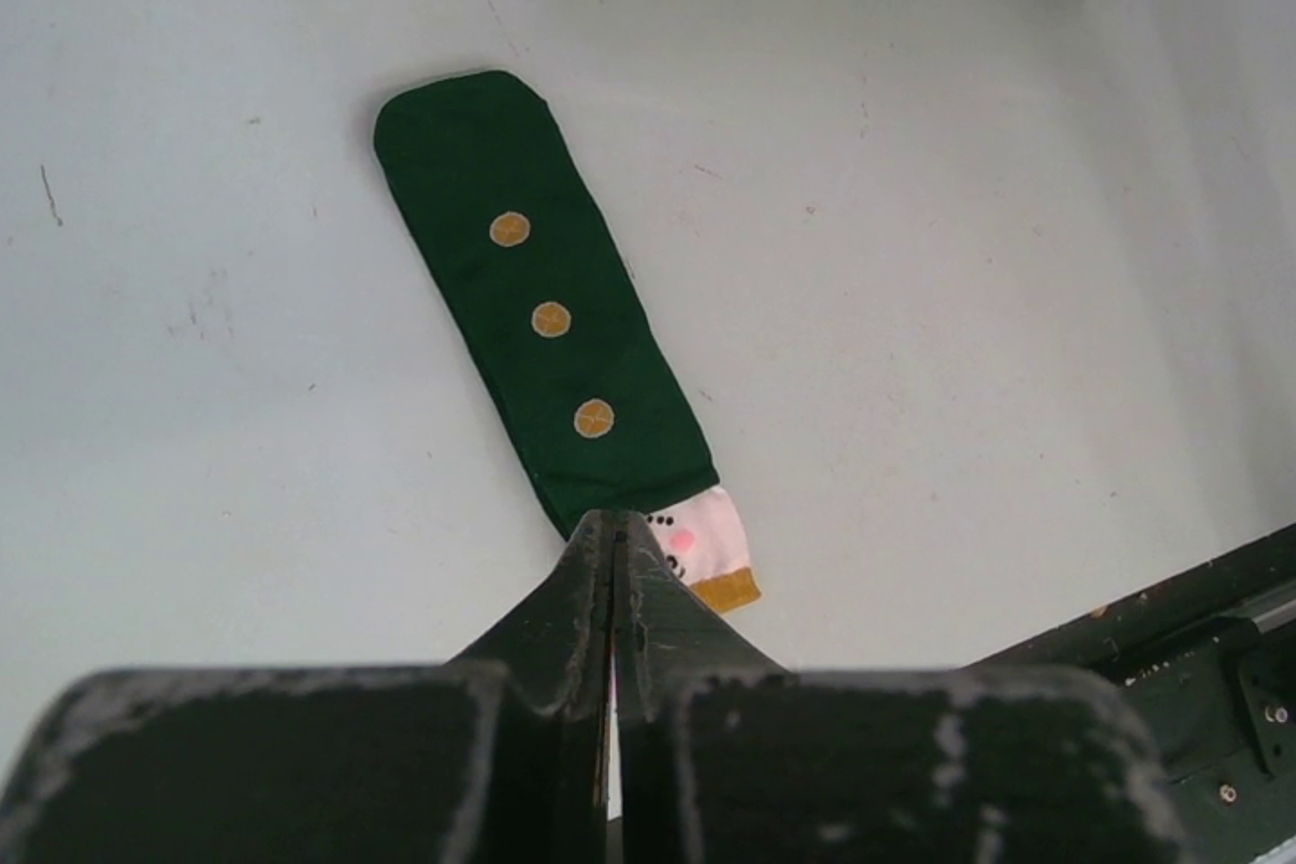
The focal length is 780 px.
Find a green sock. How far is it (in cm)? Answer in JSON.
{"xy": [494, 202], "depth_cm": 34.4}
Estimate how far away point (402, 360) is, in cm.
33.4
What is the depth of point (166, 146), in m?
0.318
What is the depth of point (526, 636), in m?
0.087
